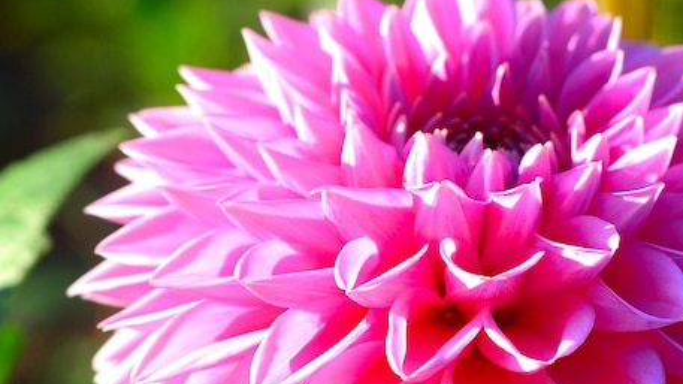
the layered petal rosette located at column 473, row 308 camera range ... 10.2 inches
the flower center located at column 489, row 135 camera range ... 11.2 inches
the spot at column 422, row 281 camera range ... 10.1 inches
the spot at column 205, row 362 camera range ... 9.8 inches
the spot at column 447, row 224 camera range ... 10.0 inches
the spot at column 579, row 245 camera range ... 10.0 inches
